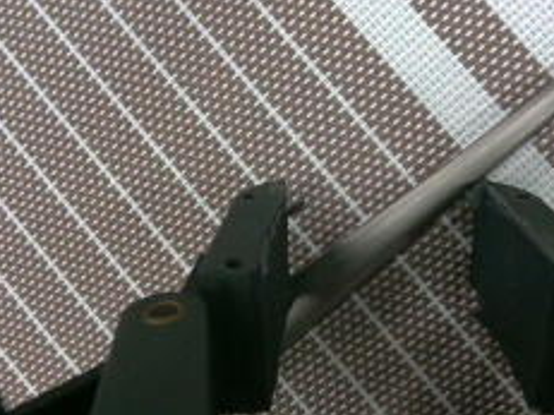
1. Next, the distance between the metal fork seen at (552, 104) and point (488, 137).
Options: 1.5 cm | 3.3 cm
1.5 cm
2. Could you estimate how far the metal fork seen at (552, 104) is from the camera?
Options: 24.1 cm | 15.7 cm | 10.2 cm
10.2 cm
3. Tell me the distance from the viewpoint to point (449, 34).
Options: 21.1 cm | 10.7 cm | 2.8 cm | 5.4 cm
10.7 cm
